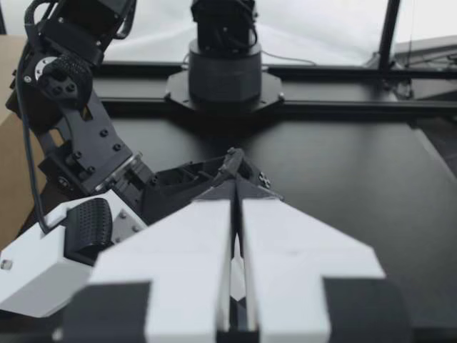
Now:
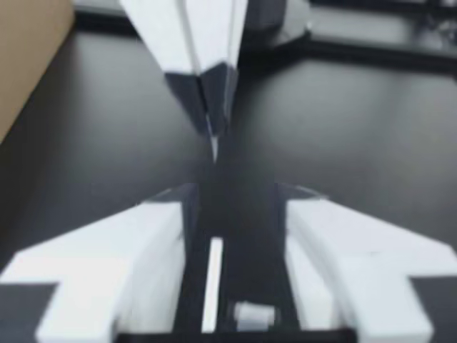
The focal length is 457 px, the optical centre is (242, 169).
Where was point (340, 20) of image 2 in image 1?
[310, 89]
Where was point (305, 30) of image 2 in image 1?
[279, 97]
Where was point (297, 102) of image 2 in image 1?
[280, 153]
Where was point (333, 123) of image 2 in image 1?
[311, 165]
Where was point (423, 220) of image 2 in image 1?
[394, 230]
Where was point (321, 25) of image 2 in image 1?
[294, 95]
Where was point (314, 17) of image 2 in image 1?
[285, 88]
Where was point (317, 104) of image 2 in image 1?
[297, 153]
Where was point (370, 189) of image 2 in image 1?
[348, 211]
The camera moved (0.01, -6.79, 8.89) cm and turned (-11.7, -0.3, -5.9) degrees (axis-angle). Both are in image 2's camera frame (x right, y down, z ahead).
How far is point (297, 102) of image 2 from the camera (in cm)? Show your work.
In image 1: (280, 153)
Lens distortion: small
With the camera's turn undone = (280, 153) rotated by (11.7, 0.3, 5.9) degrees = (290, 62)
Disparity in y = 62 - 102 = -40 px
Pixels from centre = 62 - 169 = -107 px
Depth = (focal length × move down - pixels from centre × move ahead) / disparity = (457 × (-6.79) - (-107) × 8.89) / (-40) = (-3103.03 - (-951.23)) / (-40) = -2151.8 / (-40) = 53.8 cm
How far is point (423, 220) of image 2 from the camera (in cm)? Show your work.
In image 1: (394, 230)
Lens distortion: small
With the camera's turn undone = (394, 230) rotated by (11.7, 0.3, 5.9) degrees = (393, 152)
Disparity in y = 152 - 220 = -68 px
Pixels from centre = 152 - 169 = -17 px
Depth = (focal length × move down - pixels from centre × move ahead) / disparity = (457 × (-6.79) - (-17) × 8.89) / (-68) = (-3103.03 - (-151.13)) / (-68) = -2951.9 / (-68) = 43.4 cm
